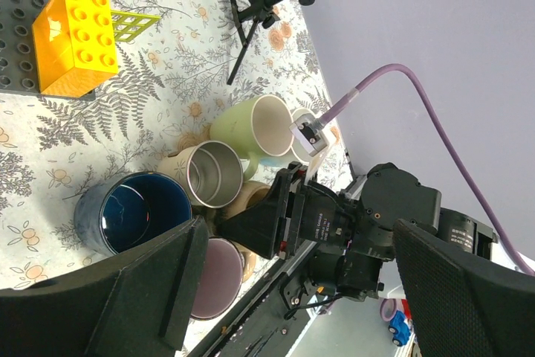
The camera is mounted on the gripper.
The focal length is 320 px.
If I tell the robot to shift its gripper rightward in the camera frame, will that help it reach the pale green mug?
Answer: no
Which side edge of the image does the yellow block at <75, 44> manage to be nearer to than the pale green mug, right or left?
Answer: left
